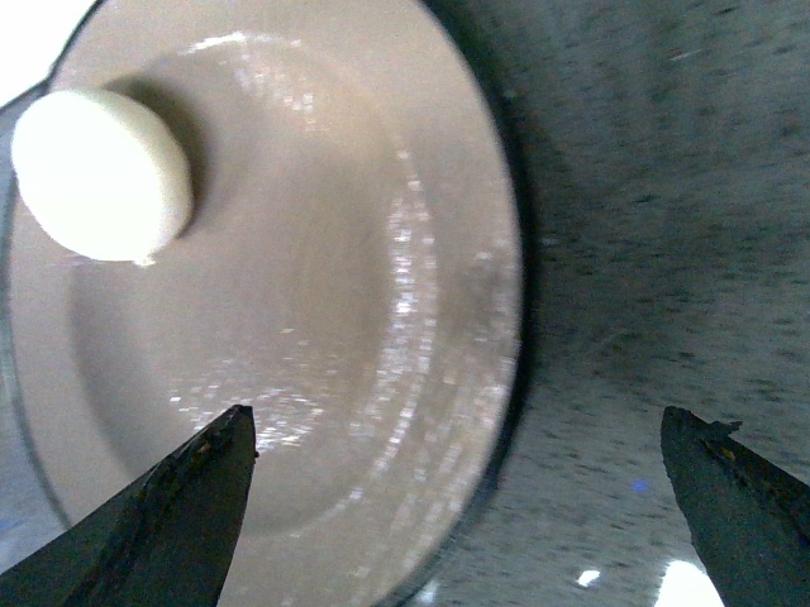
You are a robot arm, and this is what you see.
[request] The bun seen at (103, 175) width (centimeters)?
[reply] 6.0 centimeters
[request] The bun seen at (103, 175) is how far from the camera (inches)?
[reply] 6.8 inches
